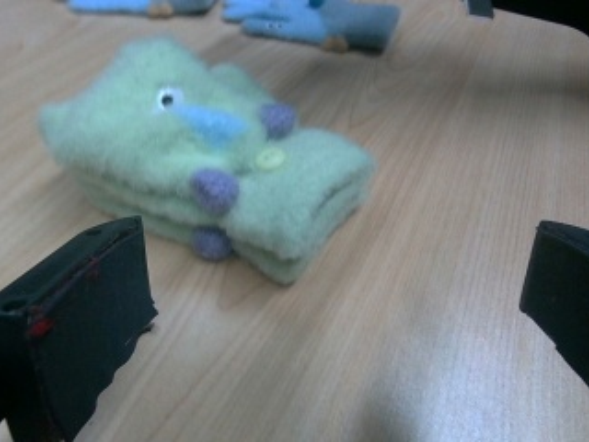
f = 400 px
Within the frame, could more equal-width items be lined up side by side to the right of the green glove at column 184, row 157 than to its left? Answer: yes
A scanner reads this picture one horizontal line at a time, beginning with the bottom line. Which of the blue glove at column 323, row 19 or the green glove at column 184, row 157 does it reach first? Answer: the green glove
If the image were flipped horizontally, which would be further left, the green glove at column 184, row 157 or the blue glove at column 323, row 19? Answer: the blue glove
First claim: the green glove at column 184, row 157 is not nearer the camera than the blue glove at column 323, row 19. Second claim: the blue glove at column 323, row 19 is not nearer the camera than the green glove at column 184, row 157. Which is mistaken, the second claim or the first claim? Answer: the first claim
